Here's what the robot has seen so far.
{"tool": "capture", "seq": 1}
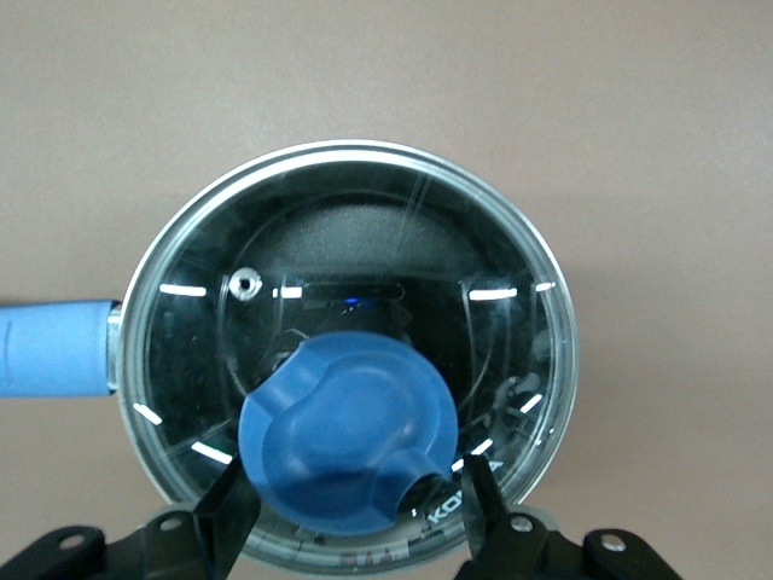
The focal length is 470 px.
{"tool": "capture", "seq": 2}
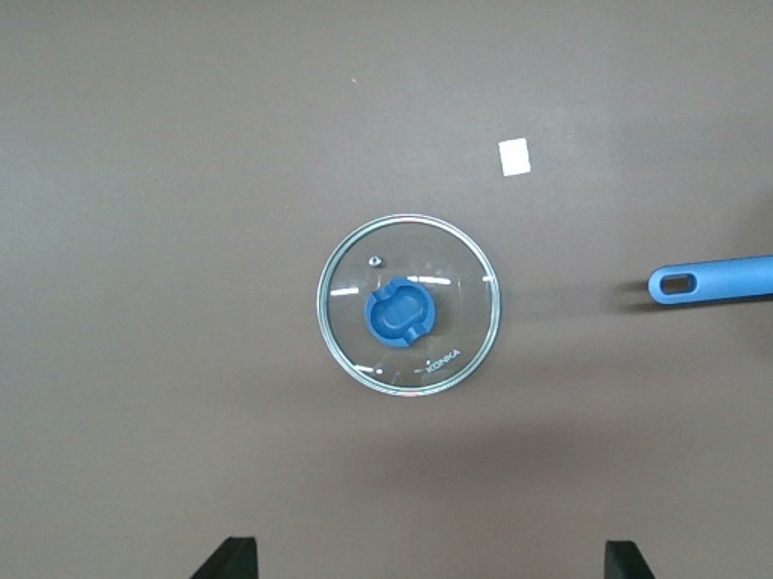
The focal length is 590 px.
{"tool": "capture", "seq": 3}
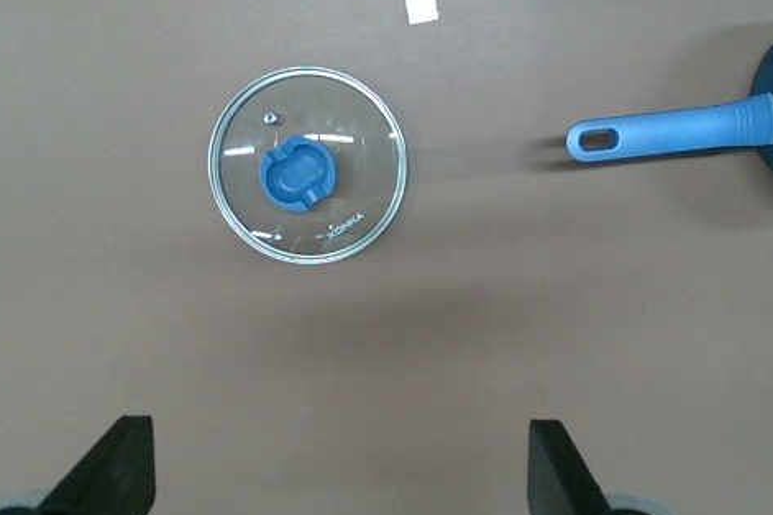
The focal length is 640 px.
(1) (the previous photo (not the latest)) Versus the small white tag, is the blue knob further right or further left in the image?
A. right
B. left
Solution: B
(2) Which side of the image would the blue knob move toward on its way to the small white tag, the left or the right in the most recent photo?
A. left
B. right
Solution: B
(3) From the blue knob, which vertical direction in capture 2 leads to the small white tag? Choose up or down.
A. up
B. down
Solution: A
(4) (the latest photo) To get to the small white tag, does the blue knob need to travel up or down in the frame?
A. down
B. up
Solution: B
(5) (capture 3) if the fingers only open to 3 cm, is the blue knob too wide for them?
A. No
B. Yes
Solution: B
